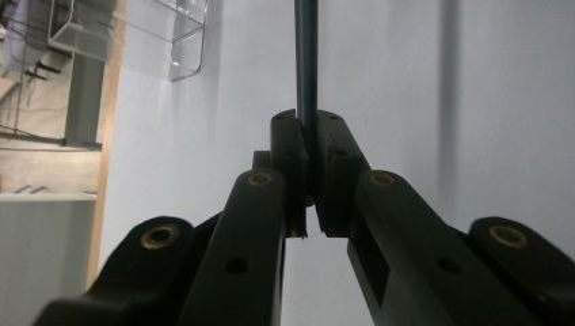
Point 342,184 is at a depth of 8 cm.
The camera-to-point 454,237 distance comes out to 6 cm.
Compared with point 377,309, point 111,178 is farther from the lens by 31 cm.
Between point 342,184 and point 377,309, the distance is 3 cm.
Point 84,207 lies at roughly 143 cm from the camera.
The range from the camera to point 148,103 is 33 cm.
